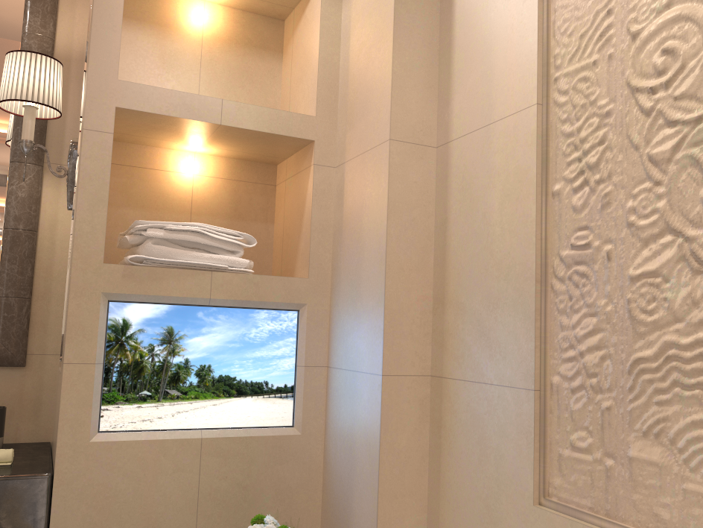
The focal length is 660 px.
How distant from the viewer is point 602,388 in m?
1.28

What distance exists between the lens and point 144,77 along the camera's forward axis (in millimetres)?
2282

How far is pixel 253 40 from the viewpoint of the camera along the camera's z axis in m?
2.46

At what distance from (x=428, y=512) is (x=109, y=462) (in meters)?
0.87

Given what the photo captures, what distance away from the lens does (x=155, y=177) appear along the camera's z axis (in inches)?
89.4

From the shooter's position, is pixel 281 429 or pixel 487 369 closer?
pixel 487 369

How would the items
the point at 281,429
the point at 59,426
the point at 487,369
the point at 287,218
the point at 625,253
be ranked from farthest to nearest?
the point at 287,218
the point at 281,429
the point at 59,426
the point at 487,369
the point at 625,253

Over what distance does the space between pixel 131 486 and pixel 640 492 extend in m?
1.30

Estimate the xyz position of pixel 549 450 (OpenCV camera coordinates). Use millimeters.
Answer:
(423, 398, 1404)

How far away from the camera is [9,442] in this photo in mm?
2131

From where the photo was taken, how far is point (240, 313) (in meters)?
2.00

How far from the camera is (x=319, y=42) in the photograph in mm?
2157

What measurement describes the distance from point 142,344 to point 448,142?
103 cm

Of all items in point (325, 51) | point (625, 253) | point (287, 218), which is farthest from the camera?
point (287, 218)

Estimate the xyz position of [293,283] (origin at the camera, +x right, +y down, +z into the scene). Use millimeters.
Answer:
(-181, 59, 2053)

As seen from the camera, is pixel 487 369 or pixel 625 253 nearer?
pixel 625 253

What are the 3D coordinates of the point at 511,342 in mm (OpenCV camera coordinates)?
(367, 179, 1504)

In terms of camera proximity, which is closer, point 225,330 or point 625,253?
point 625,253

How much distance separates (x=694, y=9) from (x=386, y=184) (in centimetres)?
86

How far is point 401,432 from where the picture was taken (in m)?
1.75

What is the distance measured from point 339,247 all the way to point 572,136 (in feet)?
2.82

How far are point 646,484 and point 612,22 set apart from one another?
897 mm

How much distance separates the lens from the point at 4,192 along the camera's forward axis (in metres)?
2.16
